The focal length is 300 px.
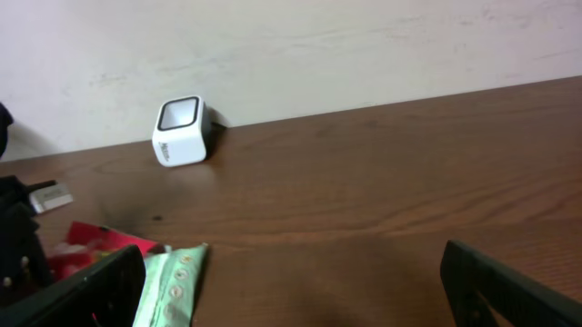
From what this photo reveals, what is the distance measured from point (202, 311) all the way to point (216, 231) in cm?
10.5

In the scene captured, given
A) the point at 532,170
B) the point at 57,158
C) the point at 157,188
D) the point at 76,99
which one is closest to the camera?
the point at 532,170

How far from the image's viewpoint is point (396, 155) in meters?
0.429

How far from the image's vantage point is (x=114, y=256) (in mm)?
84

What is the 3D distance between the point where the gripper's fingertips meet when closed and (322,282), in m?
0.199

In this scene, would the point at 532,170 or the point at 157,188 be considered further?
the point at 157,188

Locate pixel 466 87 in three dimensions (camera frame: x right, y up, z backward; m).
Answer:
(0.344, 0.144, -0.564)

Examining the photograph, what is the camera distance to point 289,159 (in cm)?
47.5

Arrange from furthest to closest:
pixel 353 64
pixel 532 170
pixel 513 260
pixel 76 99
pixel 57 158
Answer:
pixel 57 158 > pixel 76 99 > pixel 353 64 > pixel 532 170 > pixel 513 260

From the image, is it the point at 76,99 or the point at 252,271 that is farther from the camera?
the point at 76,99

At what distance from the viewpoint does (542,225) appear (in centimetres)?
28.2

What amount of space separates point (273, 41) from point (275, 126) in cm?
16.0

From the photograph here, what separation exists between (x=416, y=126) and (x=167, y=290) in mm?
430

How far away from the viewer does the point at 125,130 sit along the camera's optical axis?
2.130 feet

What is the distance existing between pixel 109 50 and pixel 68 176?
259 millimetres

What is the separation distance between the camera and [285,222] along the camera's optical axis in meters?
0.352

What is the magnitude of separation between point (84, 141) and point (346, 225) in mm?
642

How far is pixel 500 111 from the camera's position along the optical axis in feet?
1.583

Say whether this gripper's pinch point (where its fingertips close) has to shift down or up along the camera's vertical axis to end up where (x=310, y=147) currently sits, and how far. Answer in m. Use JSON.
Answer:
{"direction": "up", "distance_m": 0.059}

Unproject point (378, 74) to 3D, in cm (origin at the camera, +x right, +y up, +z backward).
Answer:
(17.2, 16.6, -55.9)

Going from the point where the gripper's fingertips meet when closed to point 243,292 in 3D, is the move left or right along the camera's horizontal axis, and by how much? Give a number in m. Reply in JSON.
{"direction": "left", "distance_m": 0.043}

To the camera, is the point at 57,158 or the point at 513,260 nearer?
the point at 513,260

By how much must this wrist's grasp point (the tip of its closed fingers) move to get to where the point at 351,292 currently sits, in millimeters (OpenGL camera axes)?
(56, -81, -165)

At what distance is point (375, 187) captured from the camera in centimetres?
37.6

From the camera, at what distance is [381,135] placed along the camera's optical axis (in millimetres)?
487

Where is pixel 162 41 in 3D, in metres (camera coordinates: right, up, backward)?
(-0.235, 0.226, -0.546)

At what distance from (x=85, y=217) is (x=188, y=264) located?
0.252m
